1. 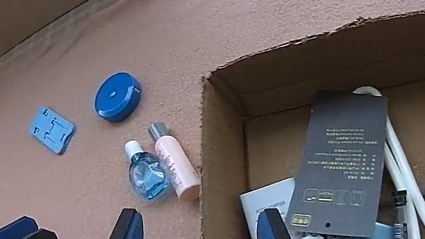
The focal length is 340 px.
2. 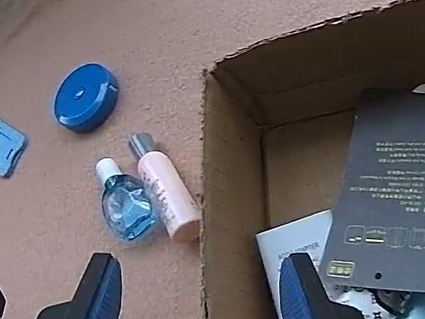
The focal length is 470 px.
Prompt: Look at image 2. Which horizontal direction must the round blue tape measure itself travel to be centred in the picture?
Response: right

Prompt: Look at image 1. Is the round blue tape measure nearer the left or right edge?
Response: left

